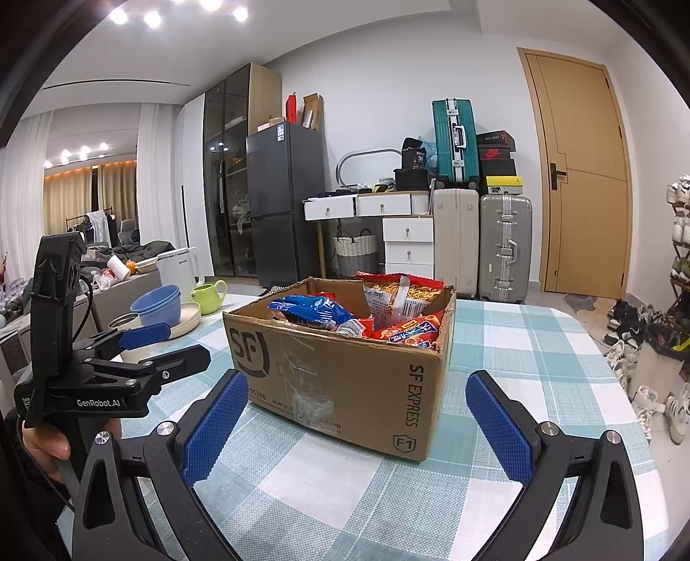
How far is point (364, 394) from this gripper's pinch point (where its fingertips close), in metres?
0.078

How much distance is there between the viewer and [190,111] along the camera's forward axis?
8.641 feet

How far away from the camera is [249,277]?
3.405 m

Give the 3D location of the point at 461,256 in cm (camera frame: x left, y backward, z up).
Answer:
(-85.8, -203.3, 33.8)

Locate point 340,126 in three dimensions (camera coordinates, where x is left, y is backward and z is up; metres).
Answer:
(0.185, -2.634, 2.003)

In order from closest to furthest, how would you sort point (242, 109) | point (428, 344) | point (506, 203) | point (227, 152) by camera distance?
point (428, 344) < point (506, 203) < point (242, 109) < point (227, 152)

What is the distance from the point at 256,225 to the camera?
2887 millimetres

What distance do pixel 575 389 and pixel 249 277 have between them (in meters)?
3.637

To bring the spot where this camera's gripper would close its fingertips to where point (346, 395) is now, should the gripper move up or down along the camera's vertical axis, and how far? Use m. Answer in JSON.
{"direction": "down", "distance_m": 0.042}

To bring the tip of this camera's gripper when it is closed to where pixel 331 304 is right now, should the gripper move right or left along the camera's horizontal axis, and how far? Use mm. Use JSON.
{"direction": "left", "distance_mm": 26}

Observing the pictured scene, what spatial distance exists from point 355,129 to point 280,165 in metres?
0.954

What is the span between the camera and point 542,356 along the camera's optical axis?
0.336m

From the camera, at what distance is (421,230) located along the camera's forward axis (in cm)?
213.3

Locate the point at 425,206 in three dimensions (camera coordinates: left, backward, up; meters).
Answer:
(-0.587, -2.122, 0.785)

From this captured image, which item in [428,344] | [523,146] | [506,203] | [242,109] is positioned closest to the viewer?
[428,344]

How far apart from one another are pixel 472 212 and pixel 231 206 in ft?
9.711

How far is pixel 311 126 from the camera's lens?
2.627 meters

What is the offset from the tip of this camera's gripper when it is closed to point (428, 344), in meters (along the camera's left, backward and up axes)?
(-0.058, -0.083, -0.002)

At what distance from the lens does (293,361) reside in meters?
0.222

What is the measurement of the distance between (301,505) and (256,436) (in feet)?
0.331

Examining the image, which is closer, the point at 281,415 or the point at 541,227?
the point at 281,415

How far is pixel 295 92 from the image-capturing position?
264.8cm

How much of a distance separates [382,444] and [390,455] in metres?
0.022

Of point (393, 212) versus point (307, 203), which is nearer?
point (393, 212)

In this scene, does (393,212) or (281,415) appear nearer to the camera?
(281,415)

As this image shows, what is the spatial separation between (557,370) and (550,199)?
270.1 centimetres

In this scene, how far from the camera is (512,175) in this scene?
1825mm
